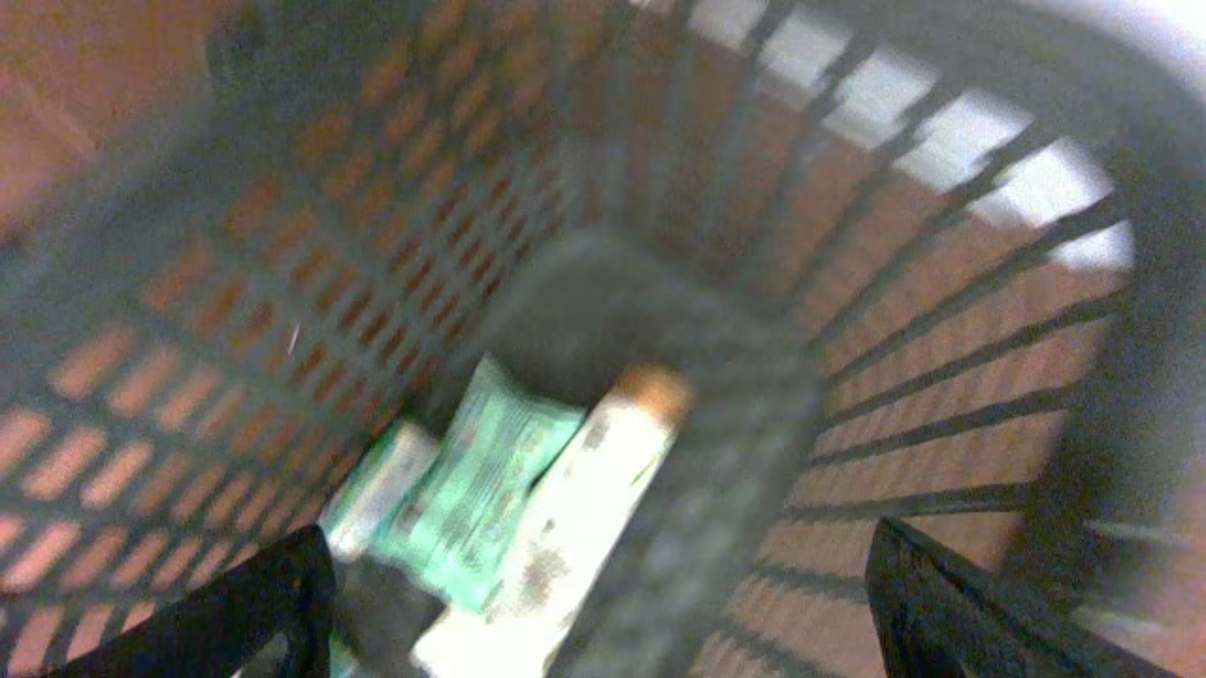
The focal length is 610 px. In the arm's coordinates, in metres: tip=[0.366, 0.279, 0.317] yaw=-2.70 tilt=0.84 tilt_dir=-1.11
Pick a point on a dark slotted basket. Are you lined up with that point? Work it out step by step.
Dark slotted basket: at (579, 187)
Where the gripper would land, going straight down: (610, 579)
Error right in the image ≈ -0.022 m
Error up in the image ≈ 0.244 m
Image right, in the arm's axes = (cos(yaw), sin(yaw)) = (cos(-2.70), sin(-2.70)) = (-0.904, -0.427)
Image up, in the arm's axes = (-sin(yaw), cos(yaw)) = (0.427, -0.904)
Move = error right × image right + error up × image up = -0.022 × (-0.904, -0.427) + 0.244 × (0.427, -0.904) = (0.124, -0.211) m
Target = tip + move = (0.366, 0.279) + (0.124, -0.211) = (0.490, 0.068) m
Length of the move = √(0.124² + (-0.211)²) = 0.245 m
Lined up (within 0.02 m)? 0.245 ≥ 0.02, so no
